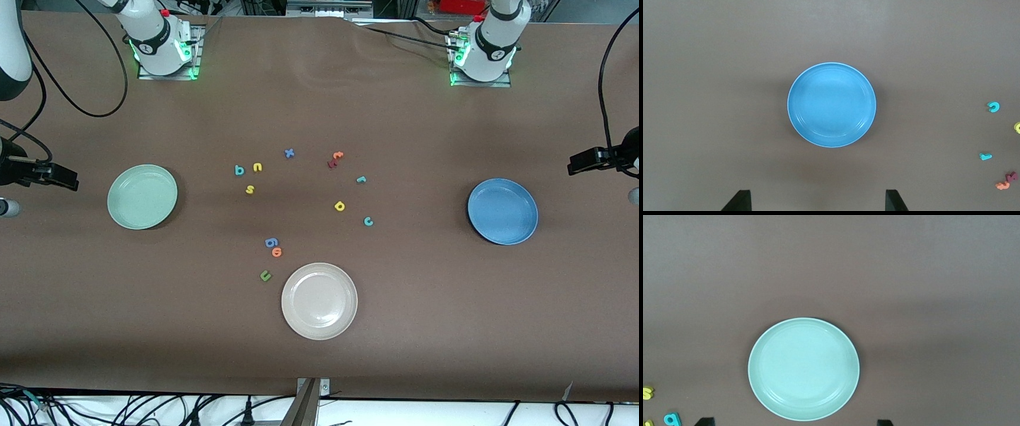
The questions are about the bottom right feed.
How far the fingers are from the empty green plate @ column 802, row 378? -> 35.4 cm
